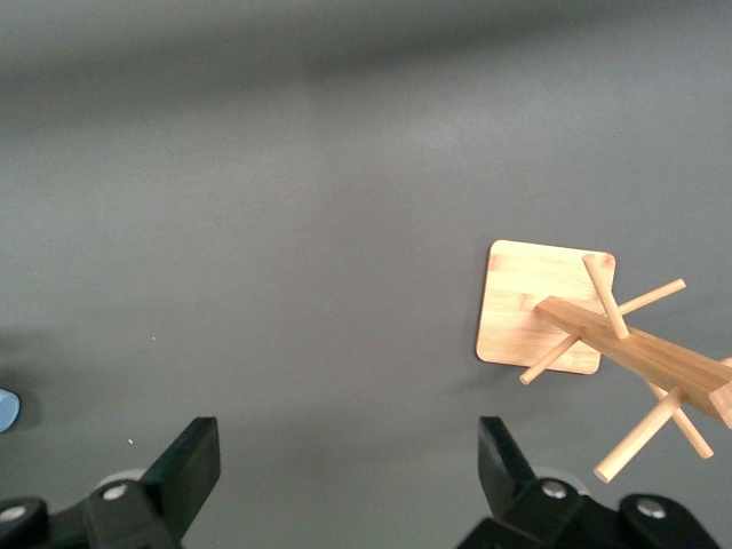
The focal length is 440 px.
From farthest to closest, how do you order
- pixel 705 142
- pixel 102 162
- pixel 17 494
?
1. pixel 17 494
2. pixel 102 162
3. pixel 705 142

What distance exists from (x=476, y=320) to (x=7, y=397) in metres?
0.641

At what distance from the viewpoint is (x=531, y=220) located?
1.881ft

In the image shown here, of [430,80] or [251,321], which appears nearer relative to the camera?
[430,80]

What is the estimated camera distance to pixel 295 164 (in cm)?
58.7

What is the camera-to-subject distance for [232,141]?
58.9 cm

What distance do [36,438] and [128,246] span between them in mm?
318

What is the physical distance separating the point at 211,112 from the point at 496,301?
1.488 feet

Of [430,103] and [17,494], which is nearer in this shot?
[430,103]

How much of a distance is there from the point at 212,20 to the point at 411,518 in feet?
2.389

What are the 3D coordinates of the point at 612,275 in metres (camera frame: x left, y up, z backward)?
(-0.311, 0.001, -0.563)

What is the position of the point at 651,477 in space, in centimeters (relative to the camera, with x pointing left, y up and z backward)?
(-37.9, -27.1, -58.9)

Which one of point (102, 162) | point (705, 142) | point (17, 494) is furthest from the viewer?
point (17, 494)

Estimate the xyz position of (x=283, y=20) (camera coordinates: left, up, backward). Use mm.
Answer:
(113, 335, -574)

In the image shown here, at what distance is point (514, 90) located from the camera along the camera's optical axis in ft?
1.847

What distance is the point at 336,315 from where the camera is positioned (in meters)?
0.598

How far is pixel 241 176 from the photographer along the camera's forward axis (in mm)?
592

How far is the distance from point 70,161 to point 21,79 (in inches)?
5.04

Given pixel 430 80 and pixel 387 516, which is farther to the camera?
pixel 387 516

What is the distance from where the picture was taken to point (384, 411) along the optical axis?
0.604 m

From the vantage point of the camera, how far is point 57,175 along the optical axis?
0.607 metres

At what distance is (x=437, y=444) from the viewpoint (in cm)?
60.3

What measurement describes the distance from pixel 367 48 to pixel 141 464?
2.154 feet
